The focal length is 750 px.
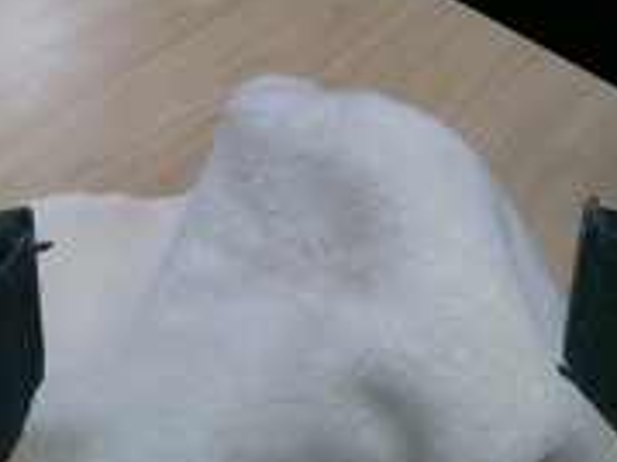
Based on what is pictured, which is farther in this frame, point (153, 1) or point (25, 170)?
point (153, 1)

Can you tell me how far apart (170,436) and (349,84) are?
225 millimetres

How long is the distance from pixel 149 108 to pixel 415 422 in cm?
23.1

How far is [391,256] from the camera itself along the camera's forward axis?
0.225 meters

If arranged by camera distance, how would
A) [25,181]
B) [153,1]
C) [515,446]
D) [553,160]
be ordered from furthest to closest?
1. [153,1]
2. [553,160]
3. [25,181]
4. [515,446]

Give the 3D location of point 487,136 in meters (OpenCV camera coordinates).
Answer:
(0.094, -0.050, 0.408)

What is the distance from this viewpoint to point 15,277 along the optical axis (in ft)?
0.278

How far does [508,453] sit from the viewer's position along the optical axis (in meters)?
0.208

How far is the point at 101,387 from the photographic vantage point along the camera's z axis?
0.926ft

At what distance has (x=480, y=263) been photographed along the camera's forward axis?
0.730 feet

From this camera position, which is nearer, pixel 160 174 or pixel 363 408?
pixel 363 408

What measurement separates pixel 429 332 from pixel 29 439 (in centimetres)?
15.1

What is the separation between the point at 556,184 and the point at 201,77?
192 mm

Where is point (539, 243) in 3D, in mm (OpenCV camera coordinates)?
(108, 5, 367)

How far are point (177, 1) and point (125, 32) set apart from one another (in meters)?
0.043

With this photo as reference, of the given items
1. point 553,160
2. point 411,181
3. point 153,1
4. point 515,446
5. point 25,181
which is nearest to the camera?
point 515,446

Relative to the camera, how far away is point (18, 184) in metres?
0.335

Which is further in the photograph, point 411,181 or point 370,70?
point 370,70

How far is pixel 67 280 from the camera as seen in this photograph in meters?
0.307

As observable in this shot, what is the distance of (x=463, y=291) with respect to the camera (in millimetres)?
218

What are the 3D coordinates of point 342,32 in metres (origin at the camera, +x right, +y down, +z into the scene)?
(0.020, -0.117, 0.443)

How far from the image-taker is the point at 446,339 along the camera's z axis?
213mm

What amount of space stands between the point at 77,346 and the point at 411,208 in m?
0.147
